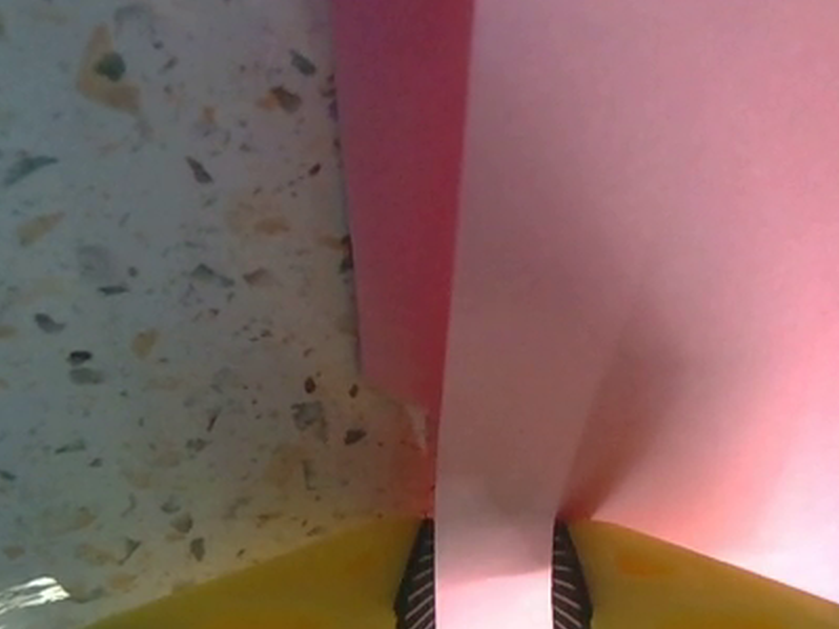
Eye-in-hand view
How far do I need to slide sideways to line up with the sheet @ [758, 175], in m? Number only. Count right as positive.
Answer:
0.027
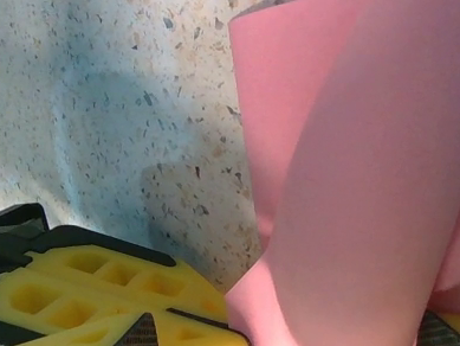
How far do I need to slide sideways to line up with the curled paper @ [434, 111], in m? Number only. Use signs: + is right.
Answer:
0.022
